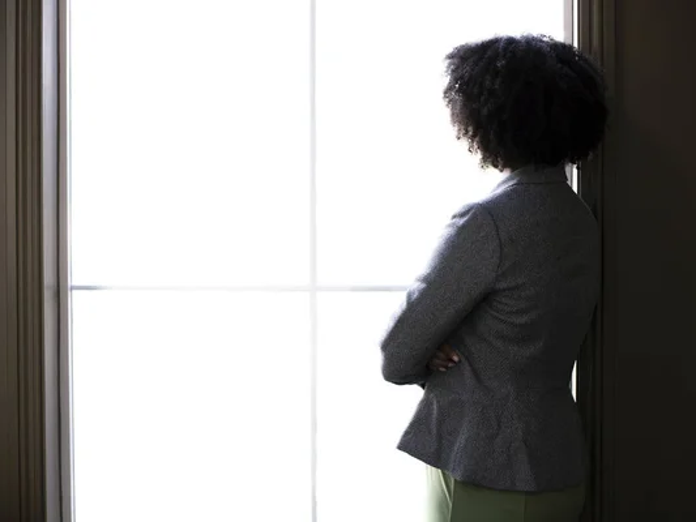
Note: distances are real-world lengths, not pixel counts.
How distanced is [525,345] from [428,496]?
1.10 ft

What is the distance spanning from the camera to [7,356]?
1620mm

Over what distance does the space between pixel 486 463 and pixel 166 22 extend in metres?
1.20

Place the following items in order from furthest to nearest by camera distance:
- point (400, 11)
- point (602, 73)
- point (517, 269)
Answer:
1. point (400, 11)
2. point (602, 73)
3. point (517, 269)

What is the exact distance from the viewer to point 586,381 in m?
1.58

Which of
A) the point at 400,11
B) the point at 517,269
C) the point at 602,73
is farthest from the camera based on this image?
the point at 400,11

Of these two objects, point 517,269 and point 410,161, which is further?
point 410,161

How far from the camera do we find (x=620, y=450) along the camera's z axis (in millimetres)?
1575

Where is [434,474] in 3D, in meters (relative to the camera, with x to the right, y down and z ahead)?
(0.15, 0.37, 1.27)

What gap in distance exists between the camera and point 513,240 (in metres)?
1.16

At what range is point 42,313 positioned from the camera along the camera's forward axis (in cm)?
162

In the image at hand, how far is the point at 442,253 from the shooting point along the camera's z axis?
3.86ft

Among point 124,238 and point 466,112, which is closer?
point 466,112

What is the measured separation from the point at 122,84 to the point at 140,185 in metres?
0.24

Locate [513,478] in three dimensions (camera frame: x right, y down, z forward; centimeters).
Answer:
(27, 35, 118)

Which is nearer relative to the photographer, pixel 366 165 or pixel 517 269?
pixel 517 269

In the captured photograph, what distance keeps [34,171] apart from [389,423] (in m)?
0.98

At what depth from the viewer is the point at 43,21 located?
1.62m

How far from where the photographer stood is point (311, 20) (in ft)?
5.47

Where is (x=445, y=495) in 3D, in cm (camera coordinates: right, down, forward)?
(17, 40, 124)

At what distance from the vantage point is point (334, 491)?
1.71 m

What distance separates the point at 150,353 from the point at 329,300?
0.44 metres

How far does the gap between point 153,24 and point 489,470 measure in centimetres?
123
